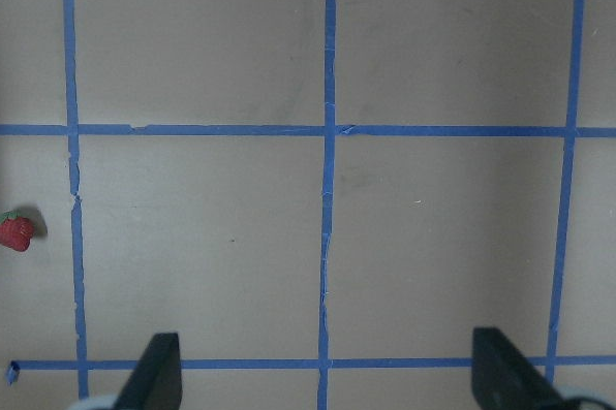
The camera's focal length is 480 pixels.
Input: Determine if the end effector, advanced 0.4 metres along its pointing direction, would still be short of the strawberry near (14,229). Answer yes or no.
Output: No
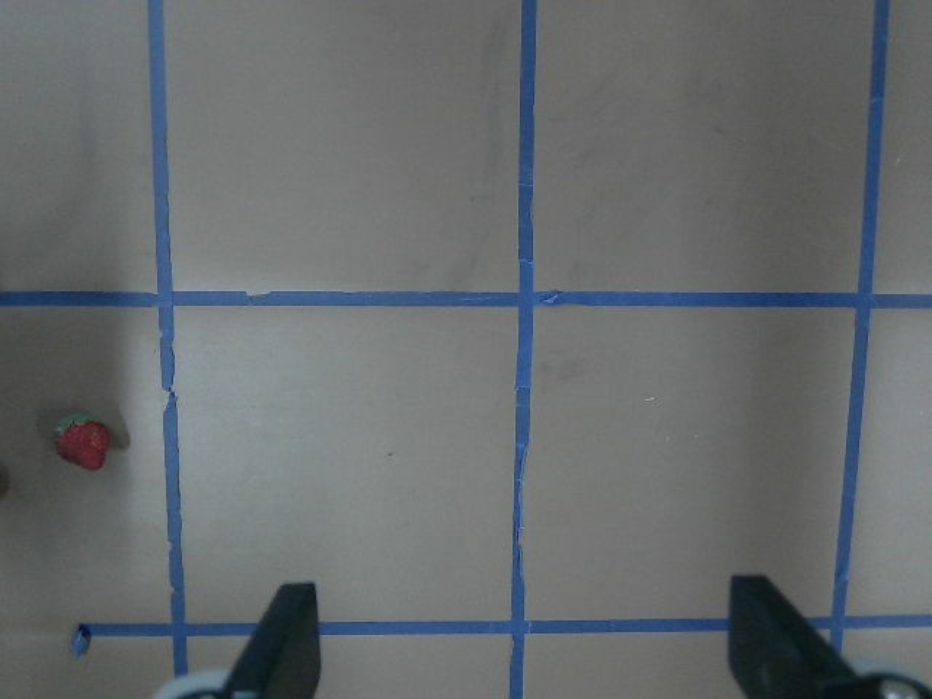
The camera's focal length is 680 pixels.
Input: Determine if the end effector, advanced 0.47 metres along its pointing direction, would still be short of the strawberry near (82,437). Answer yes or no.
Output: No
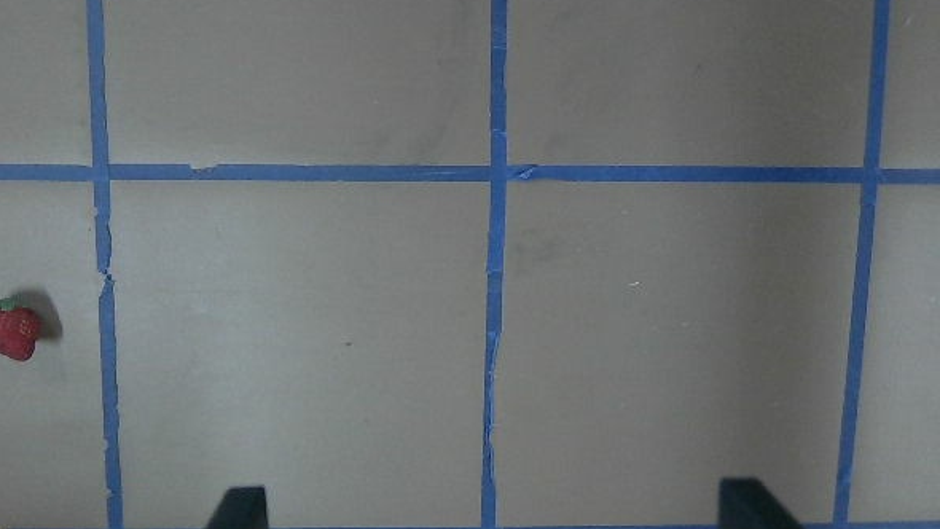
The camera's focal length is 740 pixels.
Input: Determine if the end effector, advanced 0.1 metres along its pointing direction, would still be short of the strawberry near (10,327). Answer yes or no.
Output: Yes
